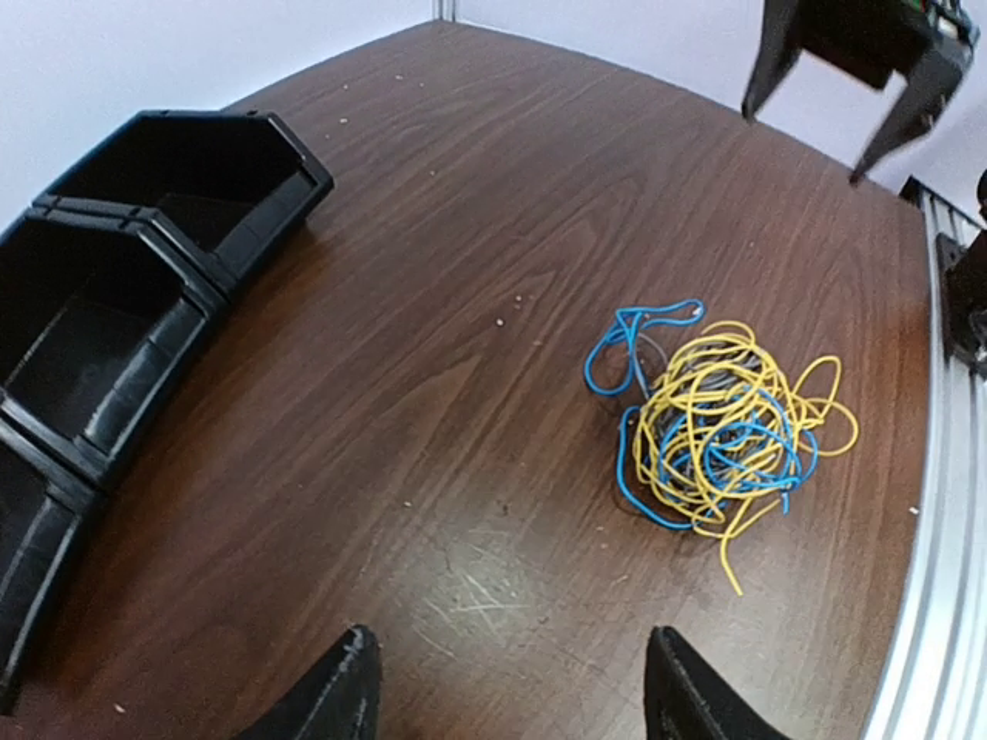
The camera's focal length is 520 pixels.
Question: Would pulling the black plastic divided bin located at (108, 312) to the right bring it closer to the centre of the photo?
Answer: yes

Question: In a left-to-right mirrored copy of this picture, which half holds the part of the black three-part bin located at (134, 253): left or right?
Answer: right

